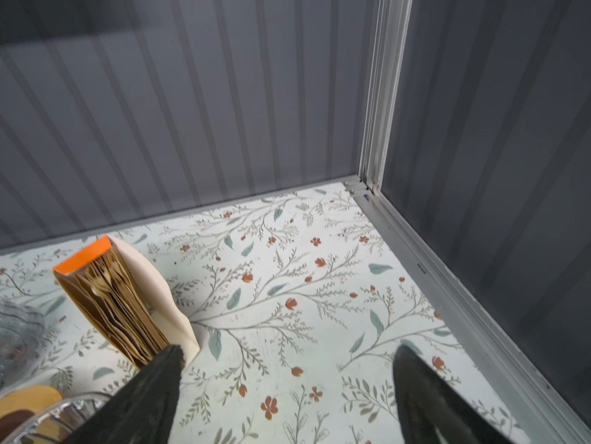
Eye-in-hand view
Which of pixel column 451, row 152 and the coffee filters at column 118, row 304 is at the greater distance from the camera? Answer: pixel column 451, row 152
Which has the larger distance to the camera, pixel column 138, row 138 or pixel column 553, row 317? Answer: pixel column 138, row 138
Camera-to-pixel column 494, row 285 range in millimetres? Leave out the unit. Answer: 315
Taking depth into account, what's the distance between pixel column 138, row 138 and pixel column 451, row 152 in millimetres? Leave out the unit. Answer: 480
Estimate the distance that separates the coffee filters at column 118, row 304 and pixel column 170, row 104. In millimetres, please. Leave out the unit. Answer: 295
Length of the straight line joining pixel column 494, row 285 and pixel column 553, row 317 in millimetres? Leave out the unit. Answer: 60
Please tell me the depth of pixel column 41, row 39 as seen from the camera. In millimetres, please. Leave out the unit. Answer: 307
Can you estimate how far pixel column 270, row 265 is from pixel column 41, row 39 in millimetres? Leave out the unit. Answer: 412
